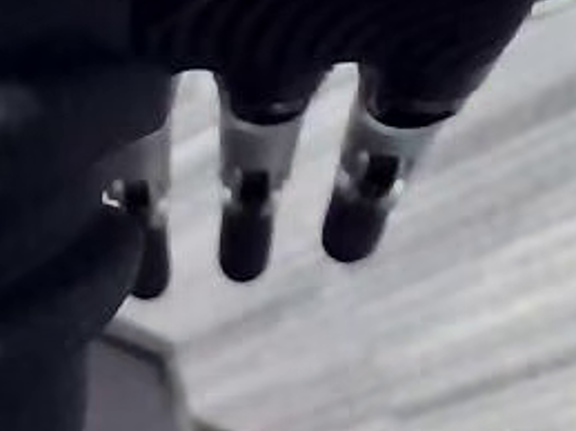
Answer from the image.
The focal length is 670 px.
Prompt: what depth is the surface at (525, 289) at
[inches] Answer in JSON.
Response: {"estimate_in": 23.5}

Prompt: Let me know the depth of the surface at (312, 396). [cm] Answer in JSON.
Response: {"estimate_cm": 62.4}

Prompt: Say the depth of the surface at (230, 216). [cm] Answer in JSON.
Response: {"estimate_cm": 15.3}

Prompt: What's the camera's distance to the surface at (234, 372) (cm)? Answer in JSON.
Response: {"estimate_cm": 66.8}

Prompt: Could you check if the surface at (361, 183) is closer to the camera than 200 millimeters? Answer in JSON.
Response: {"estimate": true}

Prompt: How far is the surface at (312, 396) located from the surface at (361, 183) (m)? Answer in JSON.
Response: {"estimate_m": 0.507}

